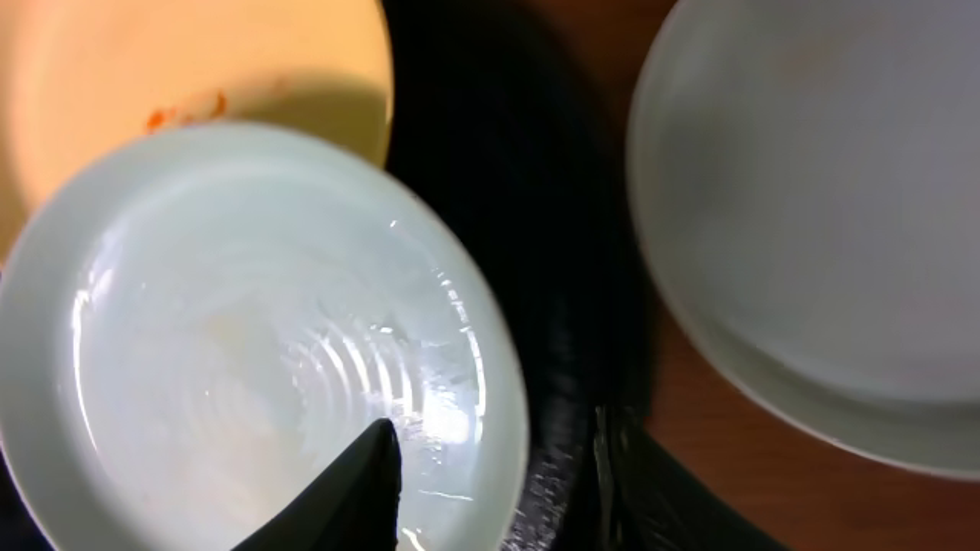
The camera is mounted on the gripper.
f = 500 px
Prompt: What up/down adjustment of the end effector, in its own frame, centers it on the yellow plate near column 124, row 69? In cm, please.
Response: 6.3 up

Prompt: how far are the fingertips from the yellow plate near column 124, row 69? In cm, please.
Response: 22.4

